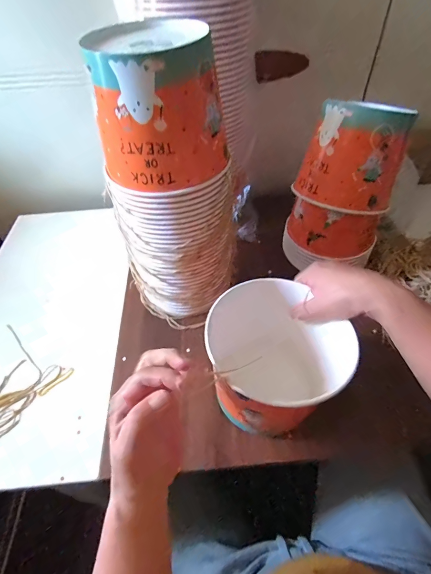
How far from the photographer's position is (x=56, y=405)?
1.446ft

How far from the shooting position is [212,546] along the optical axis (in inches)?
19.15

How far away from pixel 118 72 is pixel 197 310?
1.128 ft

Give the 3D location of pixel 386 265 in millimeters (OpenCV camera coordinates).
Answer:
(321, -41, 589)

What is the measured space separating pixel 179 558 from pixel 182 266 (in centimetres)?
43.2

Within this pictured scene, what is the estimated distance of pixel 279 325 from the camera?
49.2 centimetres

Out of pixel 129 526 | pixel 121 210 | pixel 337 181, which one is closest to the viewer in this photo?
pixel 129 526

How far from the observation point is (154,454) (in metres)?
0.23

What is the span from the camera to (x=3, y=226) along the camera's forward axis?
861mm

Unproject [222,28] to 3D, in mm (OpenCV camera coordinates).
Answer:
(10, -362, 439)

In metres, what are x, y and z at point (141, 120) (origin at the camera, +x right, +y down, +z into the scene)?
(-0.074, -0.166, 0.313)

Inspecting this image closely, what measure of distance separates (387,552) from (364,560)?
36mm

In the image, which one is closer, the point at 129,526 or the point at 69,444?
the point at 129,526

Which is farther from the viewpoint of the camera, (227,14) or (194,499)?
(194,499)

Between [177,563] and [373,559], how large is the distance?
27.6 centimetres

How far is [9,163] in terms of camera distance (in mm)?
764

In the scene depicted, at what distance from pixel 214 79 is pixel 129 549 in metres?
0.43

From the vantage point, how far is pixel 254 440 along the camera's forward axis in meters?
0.41

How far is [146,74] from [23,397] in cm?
44.8

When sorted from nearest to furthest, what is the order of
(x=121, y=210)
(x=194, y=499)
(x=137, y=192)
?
(x=137, y=192), (x=121, y=210), (x=194, y=499)

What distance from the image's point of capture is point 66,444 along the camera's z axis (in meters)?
0.41

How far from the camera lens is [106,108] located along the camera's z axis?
0.32 metres

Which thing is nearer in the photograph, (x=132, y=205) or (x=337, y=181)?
(x=132, y=205)
